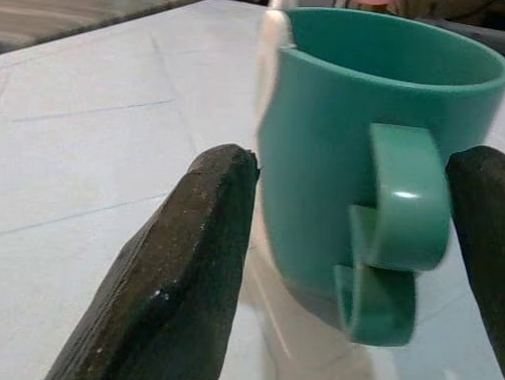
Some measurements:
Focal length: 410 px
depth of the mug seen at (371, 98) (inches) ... 3.9
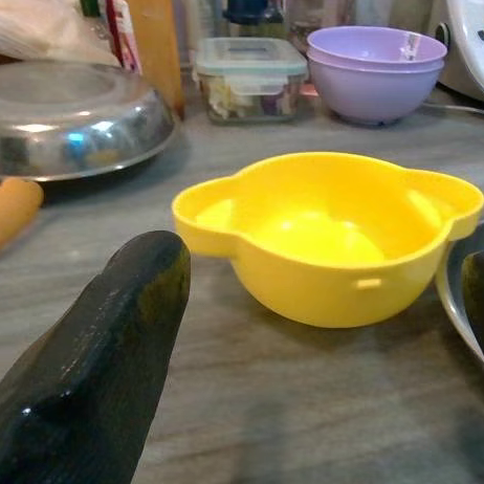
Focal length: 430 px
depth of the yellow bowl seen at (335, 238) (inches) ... 9.6
